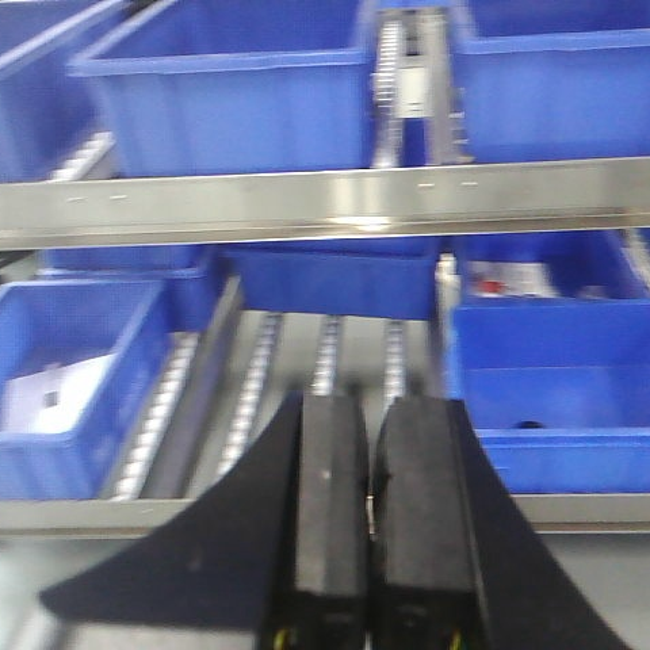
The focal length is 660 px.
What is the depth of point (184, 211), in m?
0.884
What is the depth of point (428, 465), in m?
0.097
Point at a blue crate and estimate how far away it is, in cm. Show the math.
Pixel: (605, 396)
Edge pixels: (595, 301), (598, 491)
Size in pixels = sqrt((598 - 595)**2 + (491 - 301)**2) = 190 px
True size ~ 36.0 cm
Distance = focal length * true size / size in pixels = 660 * 36.0 / 190 = 125.1 cm
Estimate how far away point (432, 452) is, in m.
0.100
